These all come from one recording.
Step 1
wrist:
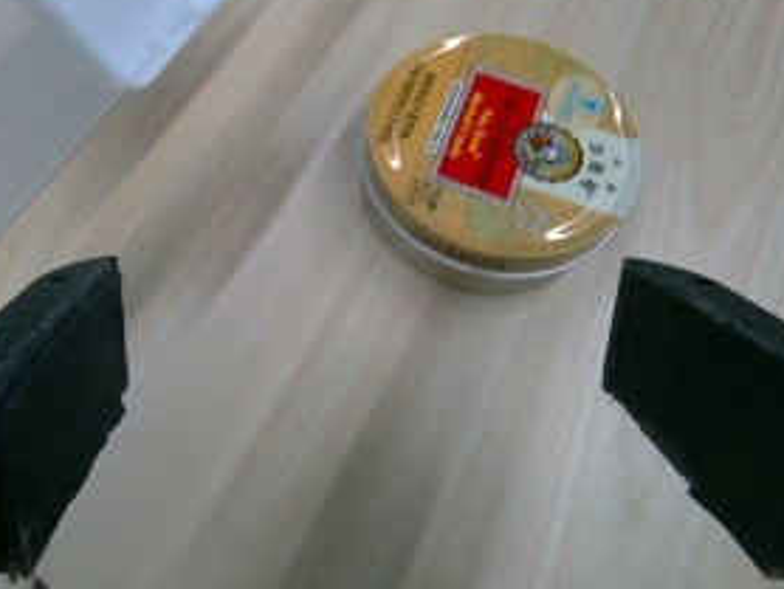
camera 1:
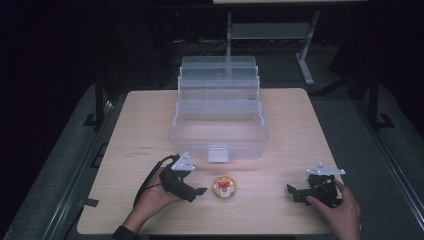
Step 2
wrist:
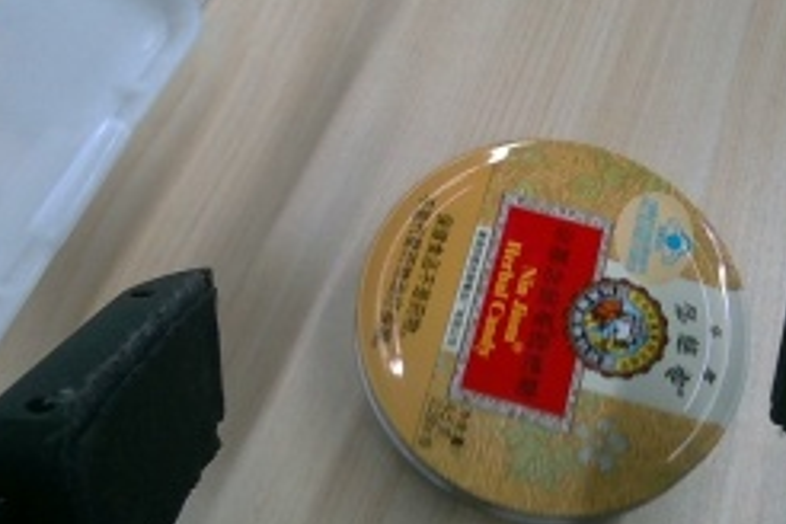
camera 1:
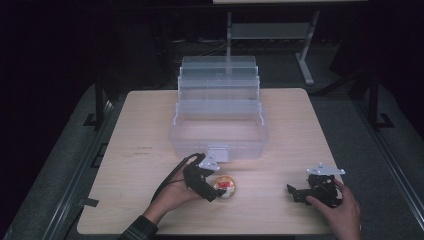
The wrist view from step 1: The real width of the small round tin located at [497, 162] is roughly 6.8 cm.
